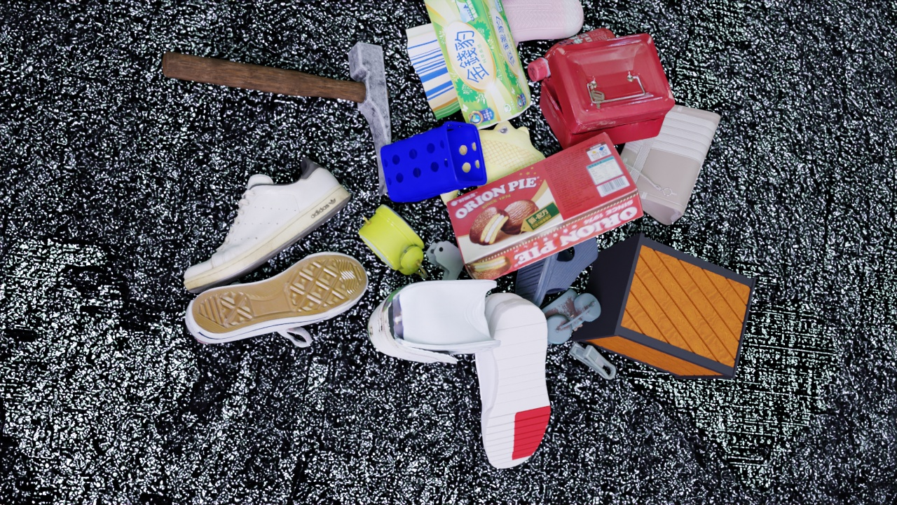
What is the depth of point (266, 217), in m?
0.793
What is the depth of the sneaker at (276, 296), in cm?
82.8
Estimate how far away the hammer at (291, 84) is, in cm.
84.8
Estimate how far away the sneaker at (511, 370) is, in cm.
86.8
